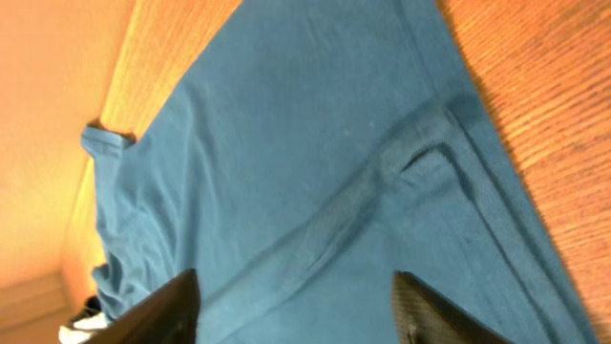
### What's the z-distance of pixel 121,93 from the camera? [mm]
around 435 millimetres

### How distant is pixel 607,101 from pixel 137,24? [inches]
around 17.2 inches

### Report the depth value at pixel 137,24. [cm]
around 37.5 centimetres

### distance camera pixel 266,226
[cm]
around 27.8 centimetres

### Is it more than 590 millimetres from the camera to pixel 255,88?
no

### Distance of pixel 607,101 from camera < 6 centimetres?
no

